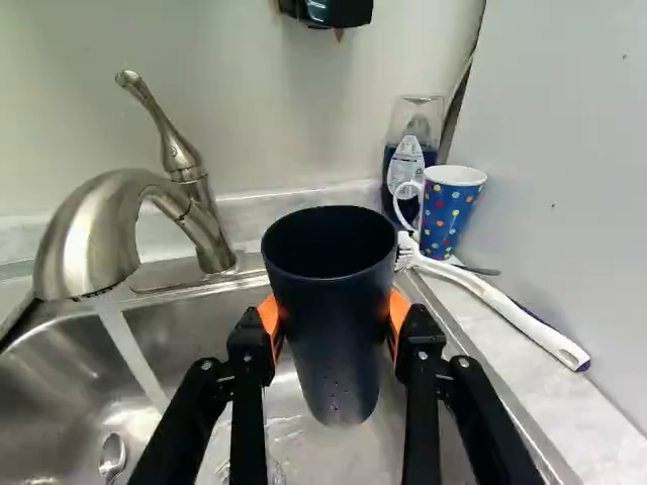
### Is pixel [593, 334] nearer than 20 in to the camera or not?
yes

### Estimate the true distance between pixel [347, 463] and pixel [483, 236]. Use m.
0.385

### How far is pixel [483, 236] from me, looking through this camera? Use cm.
37.6

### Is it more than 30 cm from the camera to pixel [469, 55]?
yes

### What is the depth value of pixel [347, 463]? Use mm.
329

